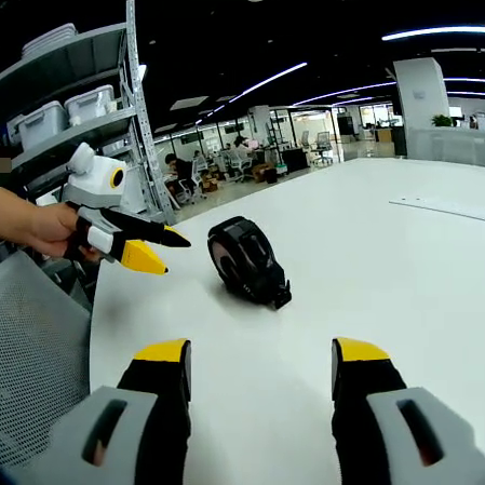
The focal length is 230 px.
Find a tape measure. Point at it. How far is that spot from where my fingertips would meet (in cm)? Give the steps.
Where the fingertips would meet: pixel (269, 337), depth ≈ 12.5 cm
Tape measure: pixel (246, 254), depth ≈ 22.4 cm
Ahead = object depth − fingertip depth = 22.4 − 12.5 = 9.9 cm
Right of the fingertips ≈ -2.0 cm
Down from the fingertips ≈ -4.1 cm
Total distance = √(ahead² + right² + down²) = √(9.9² + (-2.0)² + (-4.1)²) = 10.9 cm
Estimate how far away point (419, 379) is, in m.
0.110
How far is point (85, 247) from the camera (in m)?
0.242
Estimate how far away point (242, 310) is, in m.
0.238
